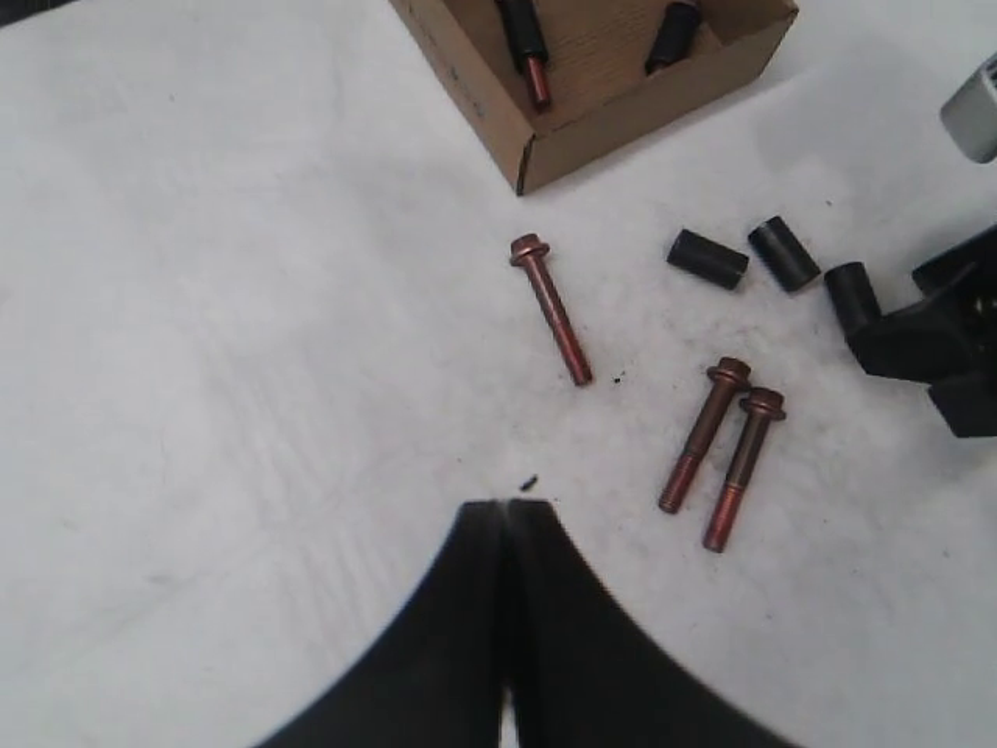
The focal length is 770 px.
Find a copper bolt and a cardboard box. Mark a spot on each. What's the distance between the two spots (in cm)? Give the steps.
Copper bolt: at (728, 377), depth: about 34.1 cm
Cardboard box: at (608, 105), depth: about 33.7 cm
Offset in the image plane: about 13.1 cm
Depth offset = 34.1 - 33.7 = 0.4 cm
Total distance = sqrt(offset in the image plane^2 + depth offset^2) = sqrt(13.1^2 + 0.4^2) = 13.1 cm
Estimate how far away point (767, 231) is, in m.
0.360
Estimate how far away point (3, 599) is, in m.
0.300
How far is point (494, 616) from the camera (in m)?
0.086
